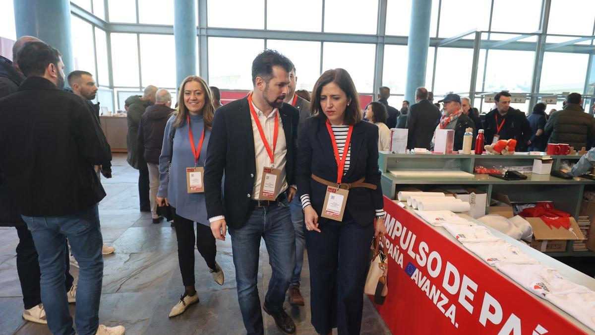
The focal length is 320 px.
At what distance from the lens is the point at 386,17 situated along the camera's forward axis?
1121cm

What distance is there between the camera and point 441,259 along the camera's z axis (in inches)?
68.3

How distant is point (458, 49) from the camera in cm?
1115

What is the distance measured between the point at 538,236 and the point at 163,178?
311 cm

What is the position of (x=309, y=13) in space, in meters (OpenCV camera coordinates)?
(0.42, -5.33, 11.12)

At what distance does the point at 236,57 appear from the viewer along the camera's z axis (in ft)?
37.0

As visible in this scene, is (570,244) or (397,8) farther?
(397,8)

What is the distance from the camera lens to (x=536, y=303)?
1168mm

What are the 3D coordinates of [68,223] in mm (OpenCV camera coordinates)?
(-1174, 285, 1650)

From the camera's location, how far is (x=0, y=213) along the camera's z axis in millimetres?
1863

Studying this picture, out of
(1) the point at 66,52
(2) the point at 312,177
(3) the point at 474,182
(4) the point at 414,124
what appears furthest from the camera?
(1) the point at 66,52

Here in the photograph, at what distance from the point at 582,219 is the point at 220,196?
3.51 meters

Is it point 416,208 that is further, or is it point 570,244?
point 570,244

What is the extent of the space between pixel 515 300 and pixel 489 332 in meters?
0.21

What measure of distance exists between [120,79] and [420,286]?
12521mm

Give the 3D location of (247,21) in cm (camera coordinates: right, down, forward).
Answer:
(-171, -499, 1102)

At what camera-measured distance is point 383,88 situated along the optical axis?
5.74 metres

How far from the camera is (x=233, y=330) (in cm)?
217

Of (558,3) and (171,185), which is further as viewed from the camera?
(558,3)

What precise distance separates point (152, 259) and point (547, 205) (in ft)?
12.8

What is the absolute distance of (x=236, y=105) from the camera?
1661mm

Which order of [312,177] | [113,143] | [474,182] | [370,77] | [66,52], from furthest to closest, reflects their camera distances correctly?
[370,77], [113,143], [66,52], [474,182], [312,177]

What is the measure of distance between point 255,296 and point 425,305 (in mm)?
945
